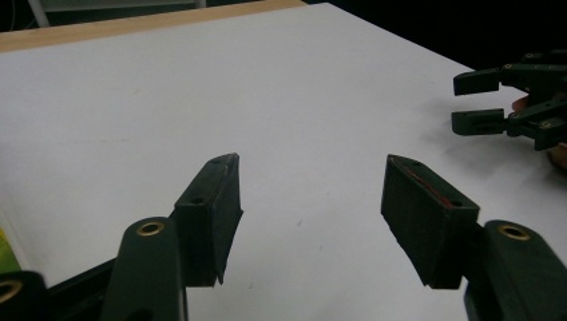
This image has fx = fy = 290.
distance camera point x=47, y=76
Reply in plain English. I'd say 272mm.
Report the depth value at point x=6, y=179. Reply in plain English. I'd estimate 190mm.
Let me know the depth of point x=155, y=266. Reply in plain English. Roughly 56mm from the viewpoint.
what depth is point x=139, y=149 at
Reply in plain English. About 226mm.
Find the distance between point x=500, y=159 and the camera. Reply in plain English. Point x=500, y=159 sits about 283mm away.
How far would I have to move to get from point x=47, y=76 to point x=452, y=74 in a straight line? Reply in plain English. The distance is about 485mm.
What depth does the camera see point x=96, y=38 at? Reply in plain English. Roughly 360mm.
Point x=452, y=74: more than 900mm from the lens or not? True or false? false
